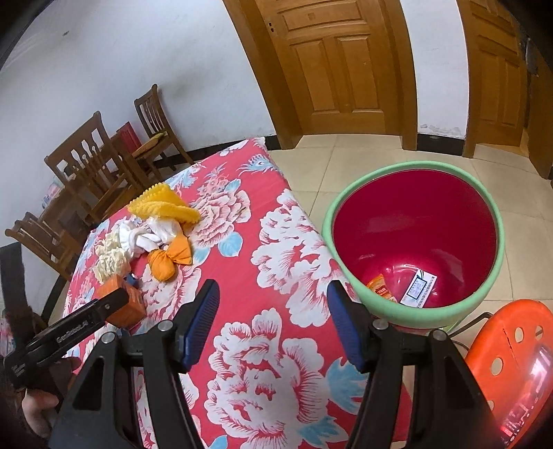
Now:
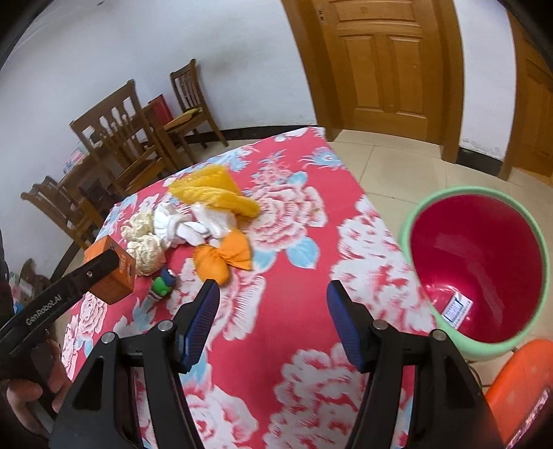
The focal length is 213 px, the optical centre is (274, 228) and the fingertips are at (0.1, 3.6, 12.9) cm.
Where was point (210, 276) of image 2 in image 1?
[160, 273]
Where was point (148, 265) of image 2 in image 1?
[116, 272]
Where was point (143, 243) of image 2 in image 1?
[111, 255]
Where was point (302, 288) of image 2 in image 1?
[228, 273]
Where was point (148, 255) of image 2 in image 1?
[115, 263]
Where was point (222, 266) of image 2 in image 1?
[168, 264]
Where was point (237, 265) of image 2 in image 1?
[181, 262]
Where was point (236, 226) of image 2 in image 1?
[181, 231]
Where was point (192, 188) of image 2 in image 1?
[141, 204]
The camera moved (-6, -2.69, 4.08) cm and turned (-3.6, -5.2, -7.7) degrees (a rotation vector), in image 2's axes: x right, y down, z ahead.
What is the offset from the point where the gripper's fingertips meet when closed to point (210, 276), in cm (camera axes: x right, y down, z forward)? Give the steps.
Match in image 1: (160, 273)
Lens distortion: large, but it mostly cancels out here
Without the rotation = (160, 273) rotated by (3.6, 5.2, 7.7) degrees = (181, 244)
Disparity in y = 244 - 276 = -32 px
Pixels from centre = 244 - 228 = 16 px
Depth = (focal length * move down - pixels from centre * move ahead) / disparity = (213 * (-2.69) - 16 * 4.08) / (-32) = (-572.97 - 65.28) / (-32) = -638.25 / (-32) = 19.9 cm
Right of the camera ~ -6.3 cm
Down from the camera ~ 4.6 cm
From the fingertips = (right, down, depth) - fingertips = (-6.3, 4.6, 19.9) - (0.1, 3.6, 12.9) = (-6.4, 1.0, 7.0) cm
Between the fingers? no
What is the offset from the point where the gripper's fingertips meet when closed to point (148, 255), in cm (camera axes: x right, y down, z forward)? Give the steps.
Match in image 1: (115, 263)
Lens distortion: large, but it mostly cancels out here
Without the rotation = (115, 263) rotated by (3.6, 5.2, 7.7) degrees = (142, 229)
Disparity in y = 229 - 255 = -26 px
Pixels from centre = 229 - 228 = 1 px
Depth = (focal length * move down - pixels from centre * move ahead) / disparity = (213 * (-2.69) - 1 * 4.08) / (-26) = (-572.97 - 4.08) / (-26) = -577.05 / (-26) = 22.2 cm
Right of the camera ~ -15.2 cm
Down from the camera ~ 3.1 cm
From the fingertips = (right, down, depth) - fingertips = (-15.2, 3.1, 22.2) - (0.1, 3.6, 12.9) = (-15.3, -0.5, 9.3) cm
Between the fingers? no
